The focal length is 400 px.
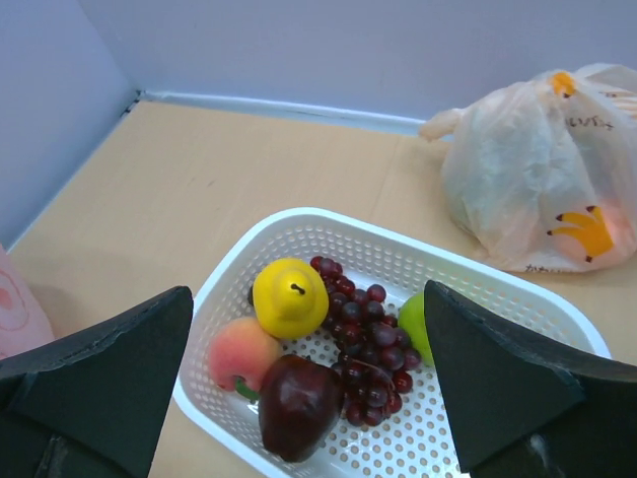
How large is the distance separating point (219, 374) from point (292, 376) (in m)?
0.081

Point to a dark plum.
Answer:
[296, 403]

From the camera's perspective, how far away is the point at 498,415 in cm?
8.8

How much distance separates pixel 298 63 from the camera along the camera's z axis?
60.6cm

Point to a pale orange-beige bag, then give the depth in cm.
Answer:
[541, 178], 37.4 cm

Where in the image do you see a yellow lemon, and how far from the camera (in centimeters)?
[287,295], 33.7 centimeters

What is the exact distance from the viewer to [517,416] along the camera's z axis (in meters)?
0.079

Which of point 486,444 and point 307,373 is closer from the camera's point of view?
point 486,444

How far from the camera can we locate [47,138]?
0.661m

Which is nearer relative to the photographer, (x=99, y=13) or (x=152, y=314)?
(x=152, y=314)

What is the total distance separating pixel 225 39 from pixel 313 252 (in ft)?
1.260

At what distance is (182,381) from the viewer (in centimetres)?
35.0

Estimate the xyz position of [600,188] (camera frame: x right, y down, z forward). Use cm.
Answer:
(26.2, -4.7, 36.8)

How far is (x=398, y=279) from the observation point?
1.422ft

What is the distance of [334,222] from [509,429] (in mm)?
345

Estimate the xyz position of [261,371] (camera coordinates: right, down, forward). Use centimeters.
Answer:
(-5.3, 12.1, 36.7)

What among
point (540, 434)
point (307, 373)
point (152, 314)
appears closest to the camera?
point (540, 434)

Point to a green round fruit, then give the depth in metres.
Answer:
(411, 326), 0.372 metres

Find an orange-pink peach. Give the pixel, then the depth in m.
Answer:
[240,353], 0.366 m

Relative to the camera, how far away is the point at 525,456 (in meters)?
0.077

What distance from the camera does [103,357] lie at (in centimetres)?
9.0

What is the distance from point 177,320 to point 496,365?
0.099 meters
